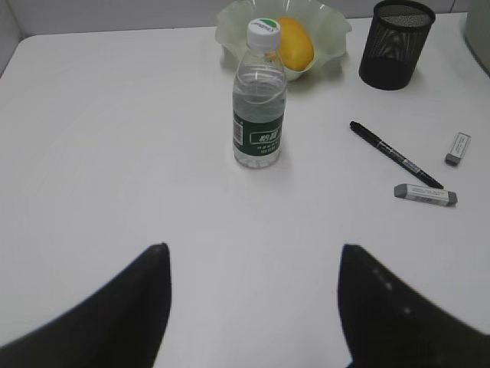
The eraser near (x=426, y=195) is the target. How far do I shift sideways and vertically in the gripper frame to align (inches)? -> The in-plane displacement from the gripper axis to the eraser near (x=426, y=195) amounts to 7.9 inches to the right and 4.1 inches down.
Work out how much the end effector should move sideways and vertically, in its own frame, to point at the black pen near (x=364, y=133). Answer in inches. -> You'd move 6.0 inches to the right and 2.3 inches down.
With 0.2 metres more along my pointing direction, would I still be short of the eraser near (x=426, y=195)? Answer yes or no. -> yes
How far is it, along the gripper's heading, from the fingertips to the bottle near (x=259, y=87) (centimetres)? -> It's 28.2 centimetres.
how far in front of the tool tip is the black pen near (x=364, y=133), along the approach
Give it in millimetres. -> Approximately 381 millimetres.
